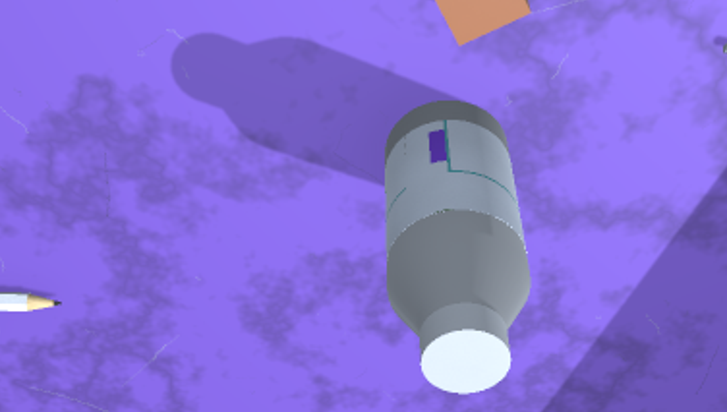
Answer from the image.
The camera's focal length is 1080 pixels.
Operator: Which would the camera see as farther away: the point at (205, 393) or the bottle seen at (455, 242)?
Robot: The point at (205, 393)
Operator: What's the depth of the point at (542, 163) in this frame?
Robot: 0.457 m
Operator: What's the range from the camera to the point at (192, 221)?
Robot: 0.477 m
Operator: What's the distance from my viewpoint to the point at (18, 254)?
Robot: 0.489 m
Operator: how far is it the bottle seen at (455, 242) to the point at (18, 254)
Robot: 0.223 m
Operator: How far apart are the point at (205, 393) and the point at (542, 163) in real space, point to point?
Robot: 0.211 m
